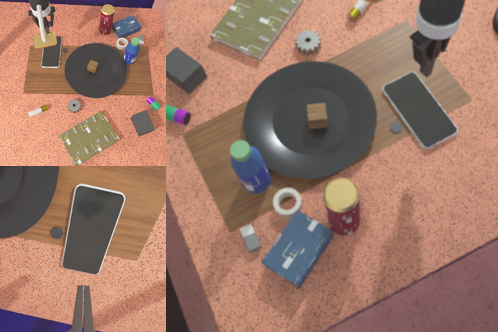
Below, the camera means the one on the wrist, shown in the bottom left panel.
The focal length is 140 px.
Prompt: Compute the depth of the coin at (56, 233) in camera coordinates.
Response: The coin at (56, 233) sits about 24 cm away.

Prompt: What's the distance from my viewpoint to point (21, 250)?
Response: The camera is 26 cm from point (21, 250).

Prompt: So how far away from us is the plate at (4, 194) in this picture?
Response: I'd say 21 cm.

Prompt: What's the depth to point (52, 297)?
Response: Estimated at 33 cm.

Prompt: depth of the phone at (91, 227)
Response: Looks like 22 cm.

